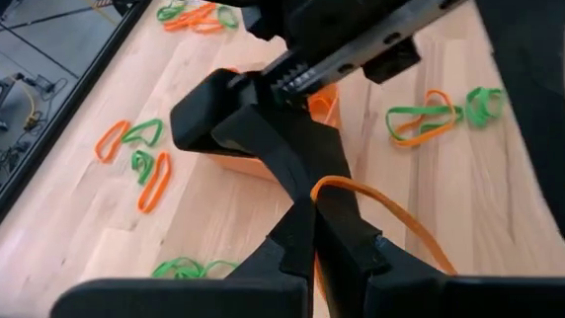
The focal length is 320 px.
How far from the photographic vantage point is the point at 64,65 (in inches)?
109.12

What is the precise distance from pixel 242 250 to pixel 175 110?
0.178 meters

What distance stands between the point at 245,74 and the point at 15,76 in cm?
368.5

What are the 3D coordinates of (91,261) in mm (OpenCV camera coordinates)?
(-214, 114, 354)

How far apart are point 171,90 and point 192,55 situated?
7.2cm

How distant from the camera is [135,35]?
0.614m

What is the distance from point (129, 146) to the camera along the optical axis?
1.441ft

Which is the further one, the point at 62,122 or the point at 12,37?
the point at 12,37

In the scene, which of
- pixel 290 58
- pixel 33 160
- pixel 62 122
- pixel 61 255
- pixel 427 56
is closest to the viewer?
pixel 290 58

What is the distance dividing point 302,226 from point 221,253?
24.3 centimetres

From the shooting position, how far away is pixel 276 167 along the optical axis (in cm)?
12.8

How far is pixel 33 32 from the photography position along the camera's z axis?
137.56 inches

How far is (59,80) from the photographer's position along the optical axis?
2.638 meters

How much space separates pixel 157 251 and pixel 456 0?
32.9 centimetres

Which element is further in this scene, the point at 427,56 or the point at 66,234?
the point at 66,234

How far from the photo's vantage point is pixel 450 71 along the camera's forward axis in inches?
12.63

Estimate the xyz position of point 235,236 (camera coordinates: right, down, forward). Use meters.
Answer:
(-0.045, 0.074, 0.307)

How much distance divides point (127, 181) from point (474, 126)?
1.277ft

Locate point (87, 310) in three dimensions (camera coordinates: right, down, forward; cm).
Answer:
(-2.1, 1.7, 3.5)

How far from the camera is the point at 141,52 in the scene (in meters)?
0.570

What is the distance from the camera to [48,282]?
0.359 metres

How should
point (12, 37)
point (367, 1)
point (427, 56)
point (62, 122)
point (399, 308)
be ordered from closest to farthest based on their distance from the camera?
point (399, 308)
point (367, 1)
point (427, 56)
point (62, 122)
point (12, 37)

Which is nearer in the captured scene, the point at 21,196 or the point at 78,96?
the point at 21,196
